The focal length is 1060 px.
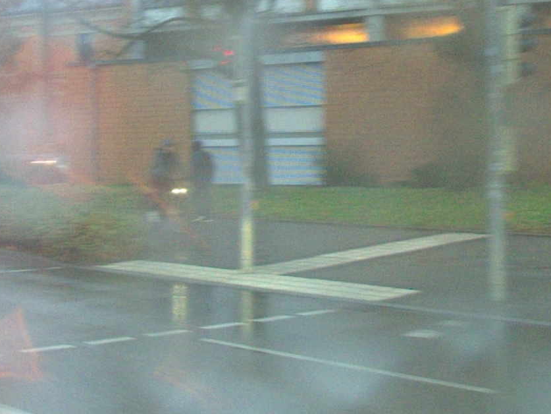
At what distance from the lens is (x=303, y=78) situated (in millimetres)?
39111

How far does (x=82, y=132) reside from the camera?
44303 millimetres

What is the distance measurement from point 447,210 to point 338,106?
17.1 metres

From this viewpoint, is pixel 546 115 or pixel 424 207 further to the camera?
pixel 546 115

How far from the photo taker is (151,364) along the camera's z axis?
862 cm

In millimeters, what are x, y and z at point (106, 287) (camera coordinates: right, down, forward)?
(-2773, 1265, 17293)

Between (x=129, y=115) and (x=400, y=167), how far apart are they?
1201cm

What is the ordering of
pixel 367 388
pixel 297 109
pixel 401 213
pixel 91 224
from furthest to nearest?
pixel 297 109, pixel 401 213, pixel 91 224, pixel 367 388

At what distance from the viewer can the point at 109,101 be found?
43.6 meters

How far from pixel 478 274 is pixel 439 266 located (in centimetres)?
77

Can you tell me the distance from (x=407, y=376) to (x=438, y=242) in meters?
9.97

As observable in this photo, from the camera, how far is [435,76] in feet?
119

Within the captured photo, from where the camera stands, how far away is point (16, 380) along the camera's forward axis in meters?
7.83

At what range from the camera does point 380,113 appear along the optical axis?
1475 inches

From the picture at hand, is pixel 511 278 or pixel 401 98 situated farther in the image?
pixel 401 98

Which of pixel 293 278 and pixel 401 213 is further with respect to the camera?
pixel 401 213

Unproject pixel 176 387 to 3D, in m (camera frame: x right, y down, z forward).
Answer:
(-0.70, 1.22, 7.55)

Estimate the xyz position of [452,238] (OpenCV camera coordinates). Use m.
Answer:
(2.95, 0.51, 18.13)

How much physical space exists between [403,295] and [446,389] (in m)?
5.36

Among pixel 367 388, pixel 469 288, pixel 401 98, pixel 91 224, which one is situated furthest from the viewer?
pixel 401 98

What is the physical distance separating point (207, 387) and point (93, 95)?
123ft

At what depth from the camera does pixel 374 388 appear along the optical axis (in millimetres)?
7716

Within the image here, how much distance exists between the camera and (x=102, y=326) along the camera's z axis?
10.6m
